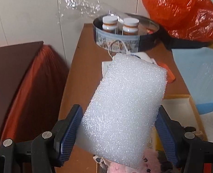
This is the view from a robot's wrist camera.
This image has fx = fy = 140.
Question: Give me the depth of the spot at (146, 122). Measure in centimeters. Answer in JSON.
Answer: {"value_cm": 9.8}

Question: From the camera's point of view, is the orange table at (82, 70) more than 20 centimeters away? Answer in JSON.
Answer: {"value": true}

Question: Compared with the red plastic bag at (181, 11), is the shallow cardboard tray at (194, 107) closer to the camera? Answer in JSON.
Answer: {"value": true}

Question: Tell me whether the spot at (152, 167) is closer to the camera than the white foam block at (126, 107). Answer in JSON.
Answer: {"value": false}

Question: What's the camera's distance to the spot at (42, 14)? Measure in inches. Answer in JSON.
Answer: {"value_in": 24.2}

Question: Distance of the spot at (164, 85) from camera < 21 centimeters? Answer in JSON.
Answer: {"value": true}

